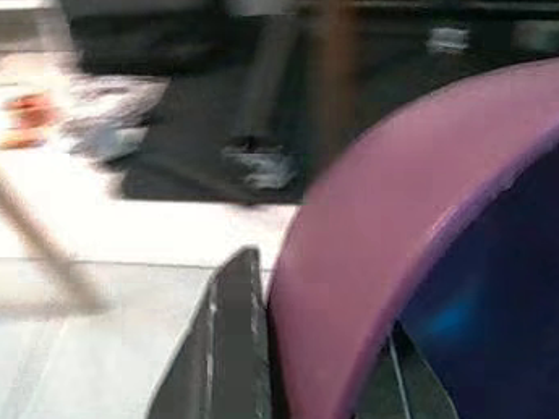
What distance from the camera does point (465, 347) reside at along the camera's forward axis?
13.0cm

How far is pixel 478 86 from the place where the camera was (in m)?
0.077

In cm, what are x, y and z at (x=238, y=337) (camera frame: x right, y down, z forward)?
(-0.5, 1.4, 7.4)

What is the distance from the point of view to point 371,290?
0.063 m

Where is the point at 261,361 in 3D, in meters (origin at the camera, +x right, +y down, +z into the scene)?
(-0.002, 0.016, 0.071)

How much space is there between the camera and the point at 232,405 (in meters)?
0.066

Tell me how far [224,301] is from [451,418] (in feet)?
0.092

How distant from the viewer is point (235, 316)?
7.7 centimetres

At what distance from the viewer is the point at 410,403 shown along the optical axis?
0.221ft

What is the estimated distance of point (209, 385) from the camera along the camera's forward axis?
0.068 metres

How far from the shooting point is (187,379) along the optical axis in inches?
2.84

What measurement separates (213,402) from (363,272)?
0.020 metres

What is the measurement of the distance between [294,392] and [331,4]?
866mm

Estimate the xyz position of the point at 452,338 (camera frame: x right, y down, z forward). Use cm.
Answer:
(3.3, 2.5, 13.0)

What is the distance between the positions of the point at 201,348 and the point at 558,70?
0.159 feet

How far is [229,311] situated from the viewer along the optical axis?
0.257ft

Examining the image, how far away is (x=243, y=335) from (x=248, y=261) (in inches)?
0.97
